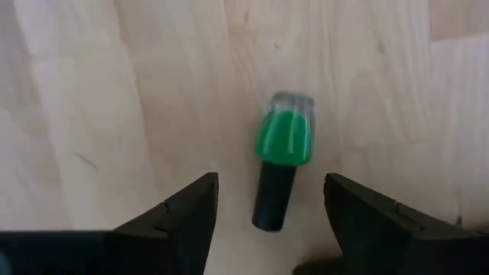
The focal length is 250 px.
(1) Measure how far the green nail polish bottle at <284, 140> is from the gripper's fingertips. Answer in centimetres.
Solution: 1.9
